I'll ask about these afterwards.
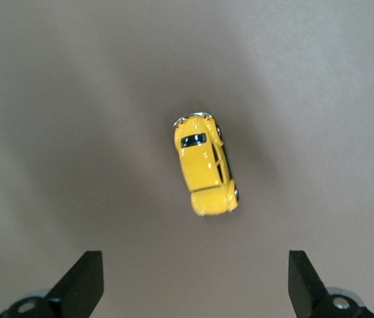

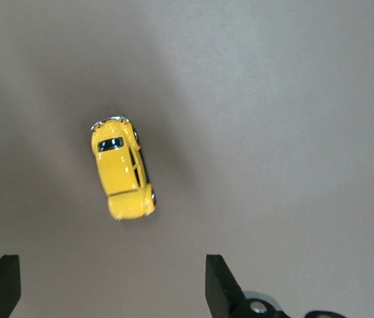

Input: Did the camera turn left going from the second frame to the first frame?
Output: yes
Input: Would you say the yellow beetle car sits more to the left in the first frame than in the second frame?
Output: no
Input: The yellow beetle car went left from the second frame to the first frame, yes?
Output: no
